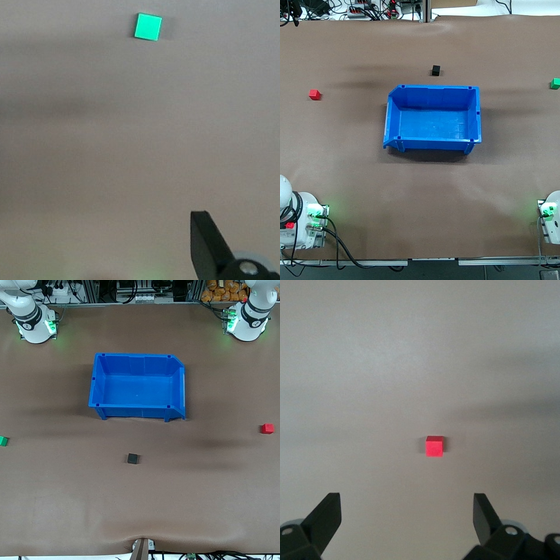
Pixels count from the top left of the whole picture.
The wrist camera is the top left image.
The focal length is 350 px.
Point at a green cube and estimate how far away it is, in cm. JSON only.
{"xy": [149, 27], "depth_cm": 52.2}
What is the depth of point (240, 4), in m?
0.533
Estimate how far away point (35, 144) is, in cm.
61.8
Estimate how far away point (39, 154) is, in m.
0.623
